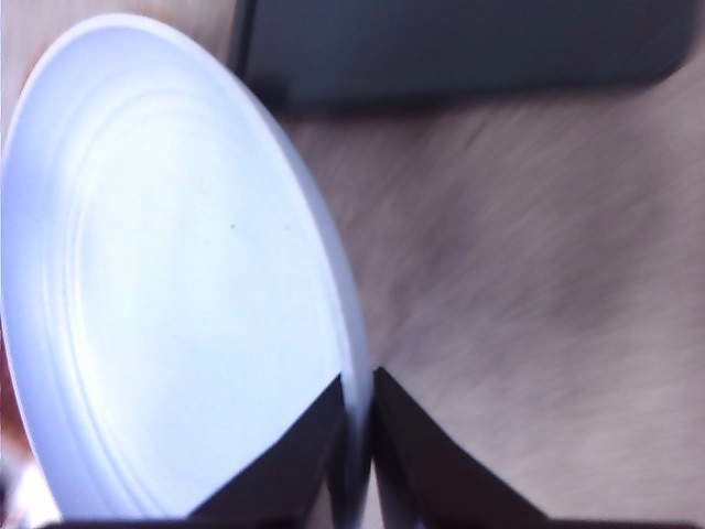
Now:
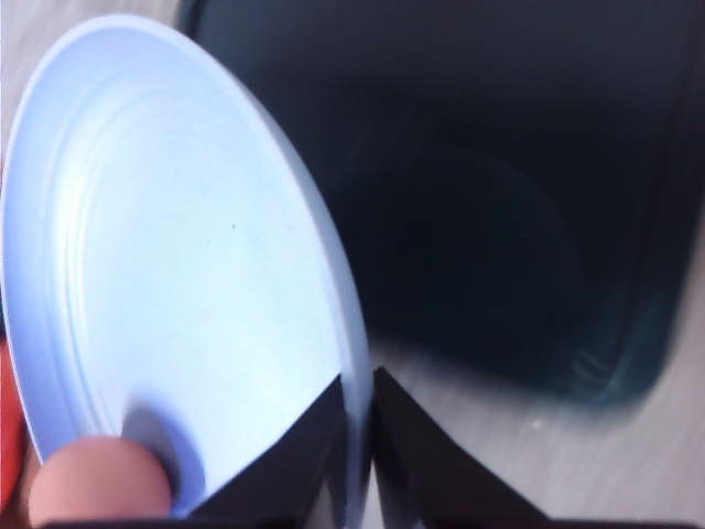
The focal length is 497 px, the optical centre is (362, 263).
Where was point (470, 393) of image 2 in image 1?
[546, 100]
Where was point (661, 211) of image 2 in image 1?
out of view
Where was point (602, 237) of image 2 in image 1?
out of view
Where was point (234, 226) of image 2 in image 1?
moved
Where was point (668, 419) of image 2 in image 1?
out of view
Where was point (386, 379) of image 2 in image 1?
on the gripper
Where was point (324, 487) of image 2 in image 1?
on the gripper
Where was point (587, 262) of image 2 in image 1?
out of view
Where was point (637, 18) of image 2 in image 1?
out of view
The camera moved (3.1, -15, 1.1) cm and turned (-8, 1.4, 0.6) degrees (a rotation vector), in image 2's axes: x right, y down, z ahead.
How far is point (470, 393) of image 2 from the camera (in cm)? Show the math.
In image 1: (546, 100)
Lens distortion: small
Corrected for the turn = (546, 100) rotated by (8, -1.4, -0.6) degrees = (540, 19)
Parallax in y = 19 - 393 = -374 px
Pixels from centre = 19 - 263 = -244 px
Depth = (focal length * move down - pixels from centre * move ahead) / parallax = (497 * (-15) - (-244) * 1.1) / (-374) = (-7455 - (-268.4)) / (-374) = -7186.6 / (-374) = 19.2 cm
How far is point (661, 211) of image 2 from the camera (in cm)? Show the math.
In image 1: out of view, so can't triangulate
Depth by eye ~ 15.1 cm
